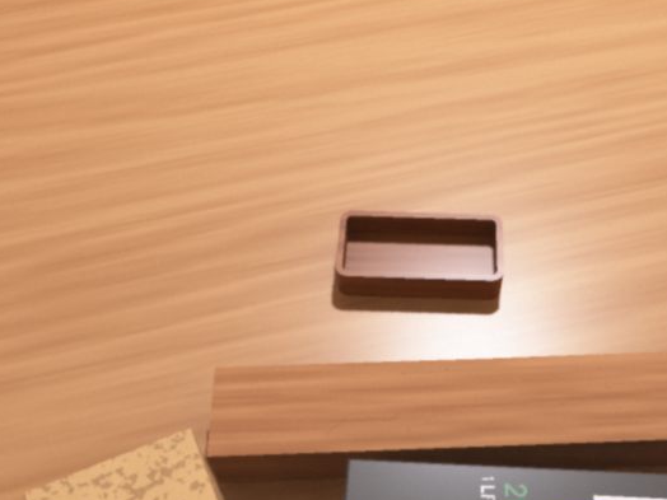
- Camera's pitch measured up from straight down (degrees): 38 degrees
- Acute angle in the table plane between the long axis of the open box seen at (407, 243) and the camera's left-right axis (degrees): 5 degrees
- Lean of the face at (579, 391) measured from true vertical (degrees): 90 degrees
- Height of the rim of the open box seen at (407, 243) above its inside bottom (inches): 0.4 inches
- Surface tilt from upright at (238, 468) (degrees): 0 degrees
